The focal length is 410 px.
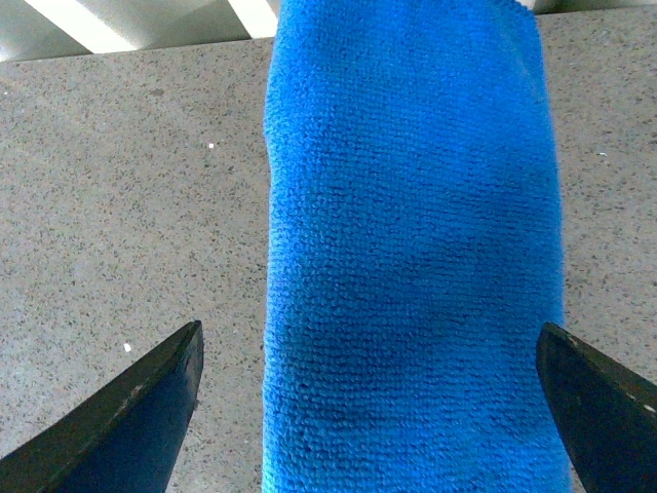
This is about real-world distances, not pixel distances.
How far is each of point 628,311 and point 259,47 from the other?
32.1 cm

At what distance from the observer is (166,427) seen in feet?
0.272

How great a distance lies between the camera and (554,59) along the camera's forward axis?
0.920 feet

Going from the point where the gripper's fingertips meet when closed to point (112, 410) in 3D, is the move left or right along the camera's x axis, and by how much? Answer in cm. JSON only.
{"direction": "left", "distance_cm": 4.6}

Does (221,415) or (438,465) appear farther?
(221,415)

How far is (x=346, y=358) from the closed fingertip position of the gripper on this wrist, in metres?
0.010

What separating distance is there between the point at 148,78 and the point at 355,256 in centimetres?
31.8

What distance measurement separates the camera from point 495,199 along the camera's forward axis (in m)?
0.135

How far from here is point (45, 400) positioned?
1.003 feet

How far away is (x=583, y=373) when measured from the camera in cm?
8.4

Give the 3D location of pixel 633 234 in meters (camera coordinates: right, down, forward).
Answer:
(0.188, -0.011, 0.249)

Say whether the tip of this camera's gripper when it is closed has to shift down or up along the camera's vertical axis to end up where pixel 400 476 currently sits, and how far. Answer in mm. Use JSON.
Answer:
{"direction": "down", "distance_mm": 35}

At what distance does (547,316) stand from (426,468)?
6.1 centimetres

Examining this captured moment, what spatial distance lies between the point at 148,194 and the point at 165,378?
10.82 inches

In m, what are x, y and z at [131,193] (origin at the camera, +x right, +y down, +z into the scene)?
(-0.157, -0.047, 0.326)

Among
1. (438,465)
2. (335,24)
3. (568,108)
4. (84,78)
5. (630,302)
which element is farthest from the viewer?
(84,78)

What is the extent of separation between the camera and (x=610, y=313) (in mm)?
243

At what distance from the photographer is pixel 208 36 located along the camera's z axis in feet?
1.132

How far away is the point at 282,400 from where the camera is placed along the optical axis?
104 mm

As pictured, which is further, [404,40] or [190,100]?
[190,100]

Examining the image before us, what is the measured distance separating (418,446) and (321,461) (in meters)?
0.025

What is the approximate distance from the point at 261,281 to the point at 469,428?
0.656ft

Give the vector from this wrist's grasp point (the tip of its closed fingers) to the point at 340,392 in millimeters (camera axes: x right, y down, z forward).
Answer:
(-6, 15, 4)

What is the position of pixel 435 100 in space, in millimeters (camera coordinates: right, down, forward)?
(36, -51, 137)

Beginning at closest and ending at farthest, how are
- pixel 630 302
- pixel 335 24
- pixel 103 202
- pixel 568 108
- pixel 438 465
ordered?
pixel 438 465
pixel 335 24
pixel 630 302
pixel 568 108
pixel 103 202

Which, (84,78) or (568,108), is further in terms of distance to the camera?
(84,78)

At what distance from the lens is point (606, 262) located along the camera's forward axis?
24.9 centimetres
